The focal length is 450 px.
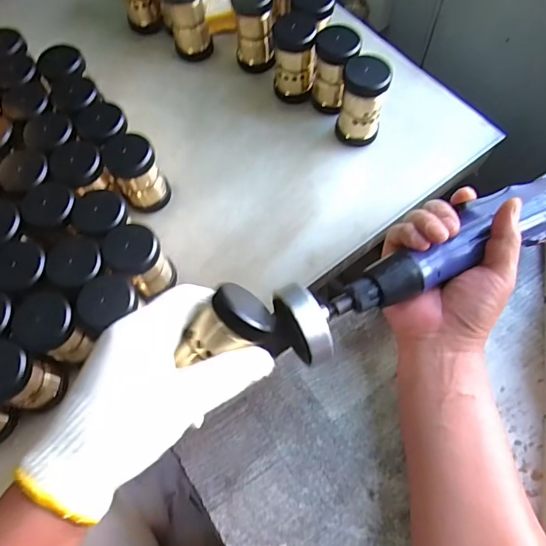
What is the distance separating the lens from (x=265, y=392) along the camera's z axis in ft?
1.28

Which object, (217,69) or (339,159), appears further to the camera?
(217,69)

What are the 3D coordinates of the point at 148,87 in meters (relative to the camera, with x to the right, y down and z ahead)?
(-0.145, -0.217, 0.527)

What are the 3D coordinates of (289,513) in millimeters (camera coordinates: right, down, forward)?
(13, 188, 354)

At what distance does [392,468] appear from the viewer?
36.3cm

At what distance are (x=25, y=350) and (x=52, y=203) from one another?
0.425 ft

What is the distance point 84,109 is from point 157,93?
125 mm

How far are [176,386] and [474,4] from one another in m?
0.60

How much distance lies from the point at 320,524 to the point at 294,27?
45.2 centimetres

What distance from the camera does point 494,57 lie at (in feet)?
1.94

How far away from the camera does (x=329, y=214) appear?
1.507 ft

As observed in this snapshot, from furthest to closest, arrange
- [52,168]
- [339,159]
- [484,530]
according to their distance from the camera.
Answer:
[339,159]
[52,168]
[484,530]

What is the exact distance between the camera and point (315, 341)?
0.31 meters

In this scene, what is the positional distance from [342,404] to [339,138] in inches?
11.20

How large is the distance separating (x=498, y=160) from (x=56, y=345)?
0.59 meters

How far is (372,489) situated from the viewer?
1.174 feet

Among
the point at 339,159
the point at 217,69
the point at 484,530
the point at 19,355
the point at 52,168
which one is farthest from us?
the point at 217,69

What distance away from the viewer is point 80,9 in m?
0.60

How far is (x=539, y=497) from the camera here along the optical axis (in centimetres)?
34.7

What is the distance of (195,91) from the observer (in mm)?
532

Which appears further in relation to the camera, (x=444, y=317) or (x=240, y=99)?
(x=240, y=99)

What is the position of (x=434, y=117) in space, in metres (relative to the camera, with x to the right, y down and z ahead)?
(0.180, -0.173, 0.503)

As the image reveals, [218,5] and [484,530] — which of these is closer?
[484,530]
